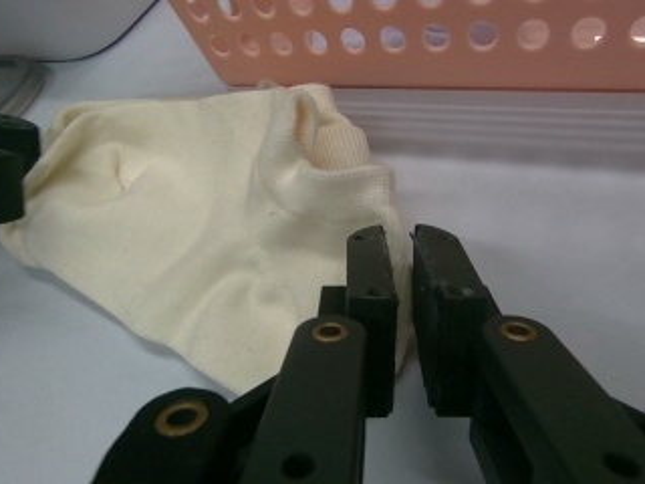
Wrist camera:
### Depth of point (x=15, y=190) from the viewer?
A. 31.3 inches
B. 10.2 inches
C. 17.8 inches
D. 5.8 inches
D

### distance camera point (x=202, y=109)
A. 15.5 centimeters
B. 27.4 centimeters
A

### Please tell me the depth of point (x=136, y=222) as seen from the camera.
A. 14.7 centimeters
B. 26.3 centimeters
A

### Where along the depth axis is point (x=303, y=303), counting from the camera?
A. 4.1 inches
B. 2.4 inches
A

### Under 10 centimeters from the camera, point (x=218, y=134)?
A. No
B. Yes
A

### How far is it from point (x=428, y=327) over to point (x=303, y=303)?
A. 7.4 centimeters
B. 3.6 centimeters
B

